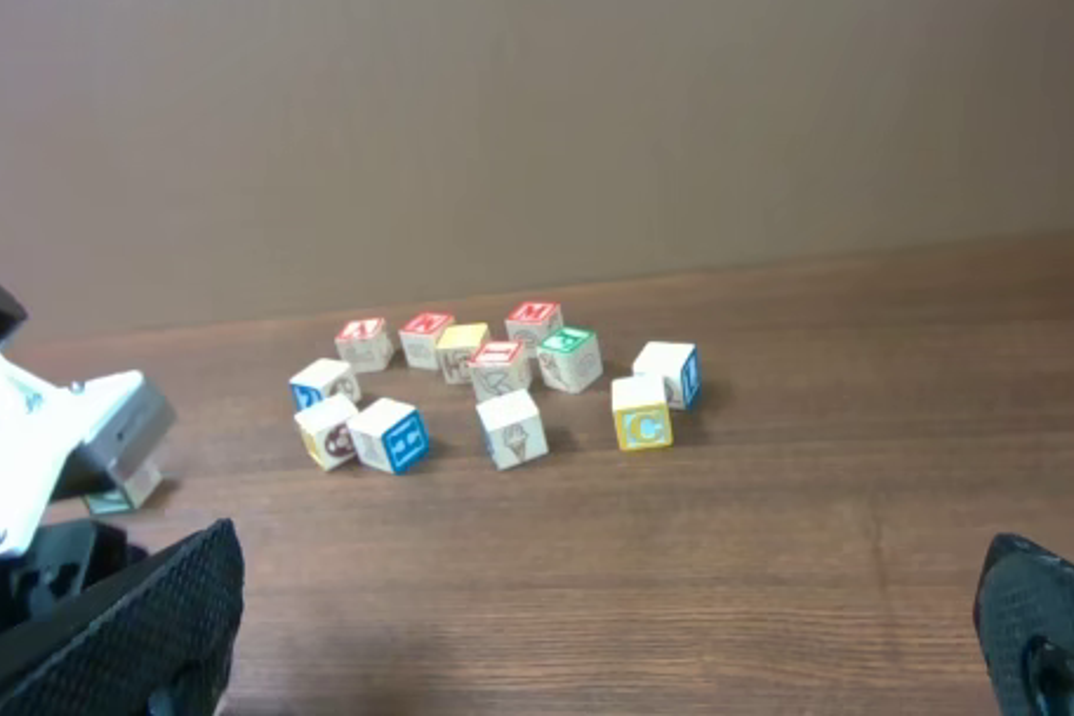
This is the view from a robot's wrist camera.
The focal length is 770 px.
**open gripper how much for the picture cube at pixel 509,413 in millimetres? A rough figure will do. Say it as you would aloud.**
thirty-one millimetres

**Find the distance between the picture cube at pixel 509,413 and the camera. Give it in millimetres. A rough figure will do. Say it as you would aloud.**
four hundred thirty-two millimetres

